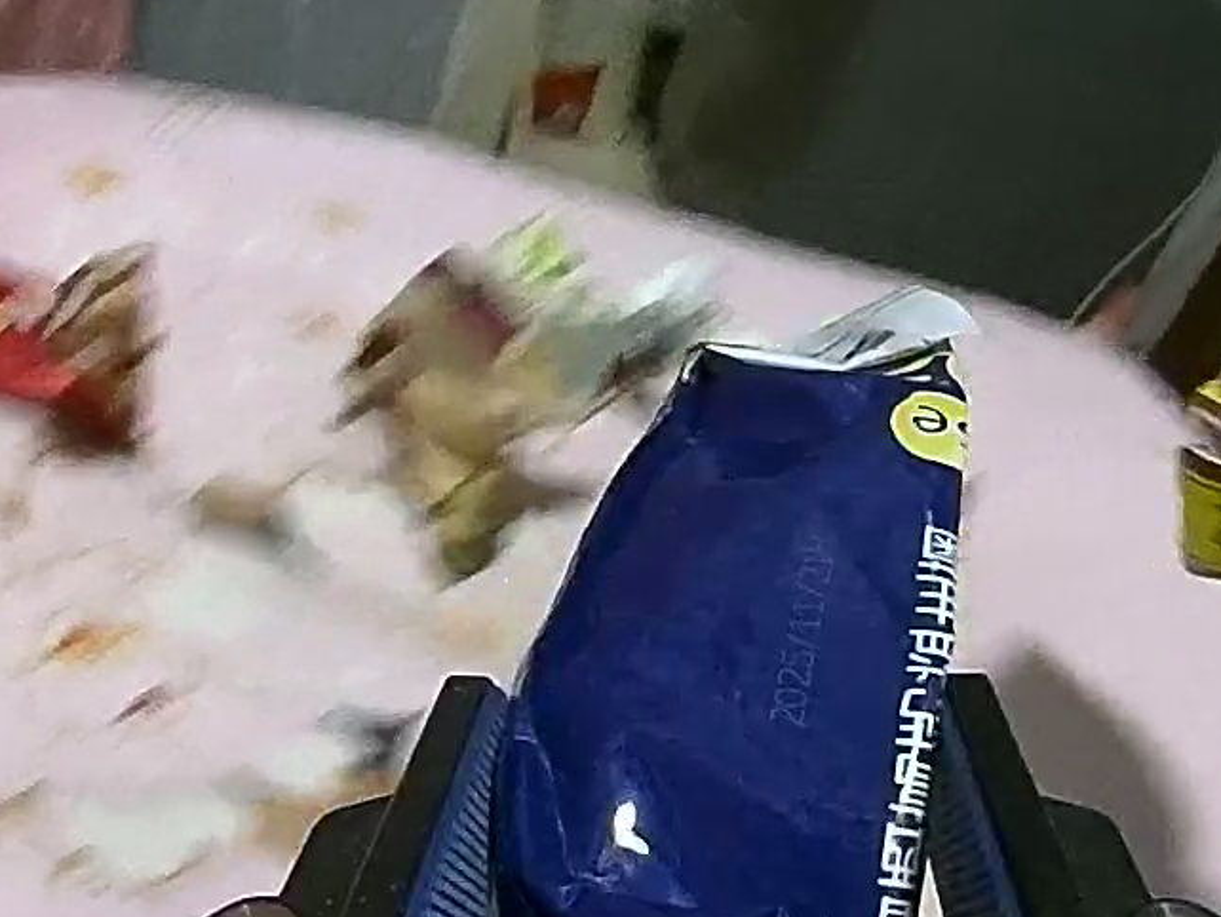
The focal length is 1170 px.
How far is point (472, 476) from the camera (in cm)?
23.6
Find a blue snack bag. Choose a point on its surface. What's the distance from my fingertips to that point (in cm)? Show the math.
Where the fingertips would meet: at (702, 712), depth ≈ 13.1 cm
Blue snack bag: at (714, 779), depth ≈ 11.1 cm
Ahead = object depth - fingertip depth = 11.1 - 13.1 = -2.0 cm
Right of the fingertips ≈ 0.1 cm
Down from the fingertips ≈ 0.2 cm
Straight-line distance = √(ahead² + right² + down²) = √((-2.0)² + 0.1² + 0.2²) = 2.0 cm
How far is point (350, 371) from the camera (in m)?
0.248
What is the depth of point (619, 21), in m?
1.598
